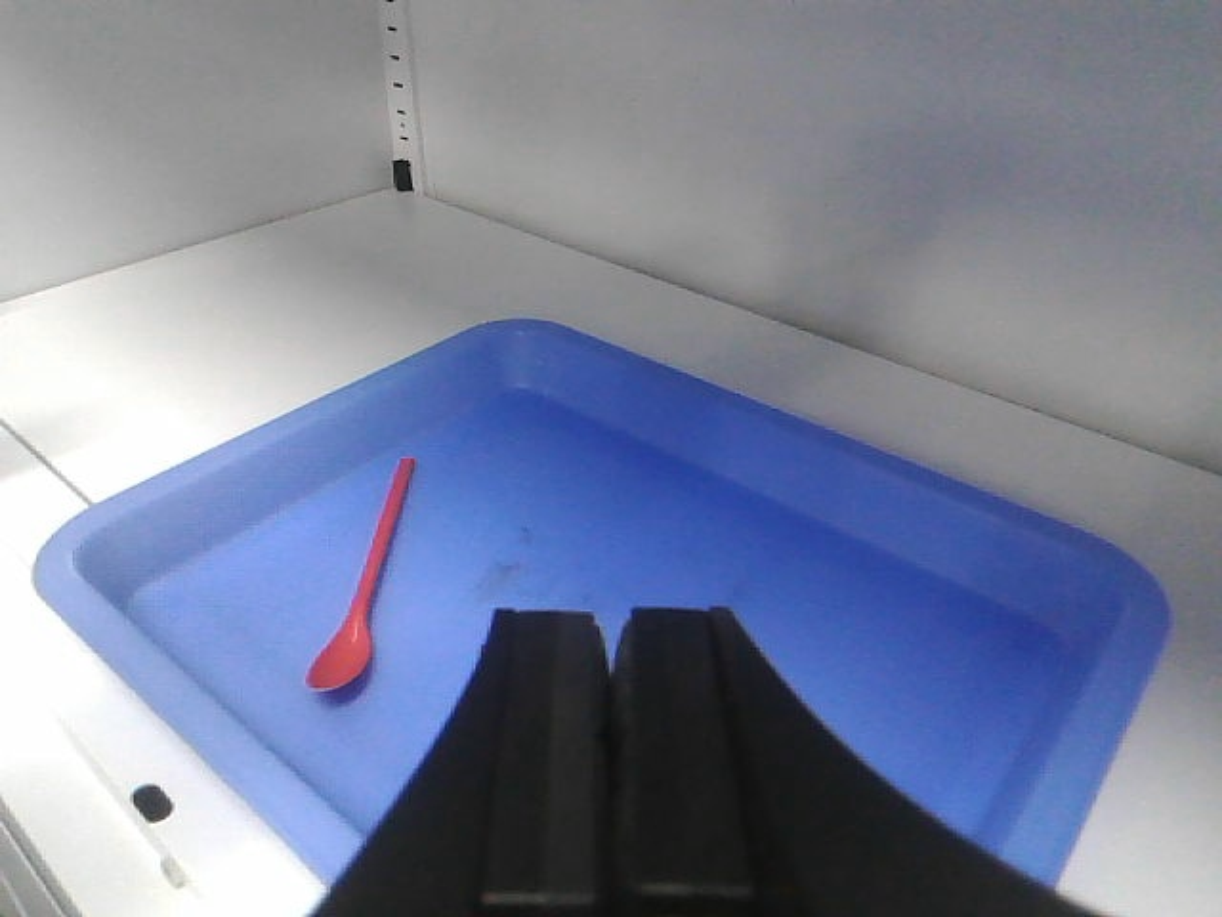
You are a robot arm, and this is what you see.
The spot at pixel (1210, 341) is 0.05 meters above the tabletop.
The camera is 0.25 meters above the tabletop.
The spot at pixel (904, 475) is 0.03 meters above the tabletop.
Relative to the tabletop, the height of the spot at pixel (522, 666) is 0.17 meters.
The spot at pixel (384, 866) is 0.18 meters above the tabletop.
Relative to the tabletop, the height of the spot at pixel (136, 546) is 0.02 meters.
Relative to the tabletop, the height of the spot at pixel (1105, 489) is 0.00 meters.
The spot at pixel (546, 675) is 0.17 meters above the tabletop.
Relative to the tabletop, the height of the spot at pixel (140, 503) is 0.03 meters.
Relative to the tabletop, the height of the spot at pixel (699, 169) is 0.07 meters.
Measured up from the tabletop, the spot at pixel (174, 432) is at 0.00 meters.
